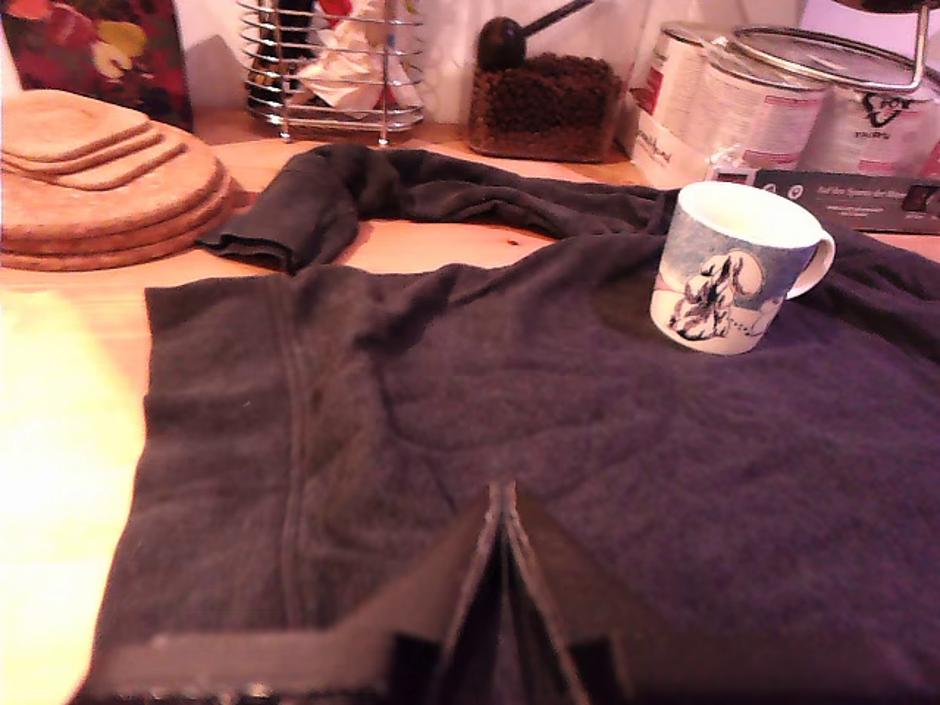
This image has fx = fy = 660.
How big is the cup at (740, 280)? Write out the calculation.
True span ≈ 10.7 cm
Edge pixels: (721, 353), (765, 192)
Apparent span = √((765 − 721)² + (353 − 192)²) = 167 px
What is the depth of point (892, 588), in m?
0.285
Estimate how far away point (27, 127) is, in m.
0.419
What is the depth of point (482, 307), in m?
0.407
